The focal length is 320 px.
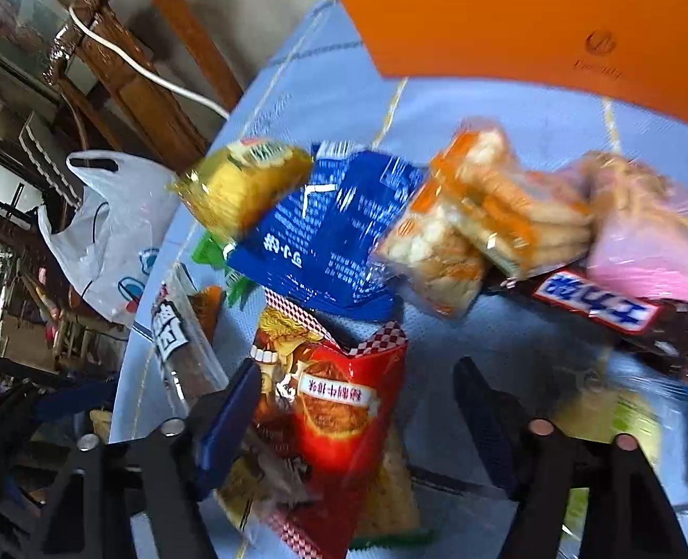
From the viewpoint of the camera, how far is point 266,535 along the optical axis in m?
0.15

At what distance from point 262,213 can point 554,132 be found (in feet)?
0.59

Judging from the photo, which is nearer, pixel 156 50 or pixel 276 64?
pixel 276 64

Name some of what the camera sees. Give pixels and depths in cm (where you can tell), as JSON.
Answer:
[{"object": "pink pack", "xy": [661, 246]}, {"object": "red packet", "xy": [341, 419], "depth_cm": 10.9}, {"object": "blue packet", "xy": [326, 235], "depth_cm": 14.9}]

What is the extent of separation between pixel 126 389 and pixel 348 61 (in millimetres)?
381

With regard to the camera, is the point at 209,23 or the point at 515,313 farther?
the point at 209,23

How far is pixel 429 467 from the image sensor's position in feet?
0.43

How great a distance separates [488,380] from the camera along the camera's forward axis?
13.4 cm

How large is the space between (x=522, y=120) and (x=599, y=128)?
5.4 centimetres

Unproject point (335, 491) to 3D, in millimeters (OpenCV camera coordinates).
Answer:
(-4, 79, 103)

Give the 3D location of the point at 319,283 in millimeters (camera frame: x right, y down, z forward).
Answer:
(-12, 2, 157)

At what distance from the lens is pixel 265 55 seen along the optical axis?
48.2cm

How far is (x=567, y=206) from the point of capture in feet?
0.31

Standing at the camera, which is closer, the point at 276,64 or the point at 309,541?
the point at 309,541

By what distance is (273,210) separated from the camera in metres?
0.16

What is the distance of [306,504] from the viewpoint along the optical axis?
0.336 feet

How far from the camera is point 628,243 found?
0.07 metres

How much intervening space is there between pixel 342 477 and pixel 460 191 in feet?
0.36
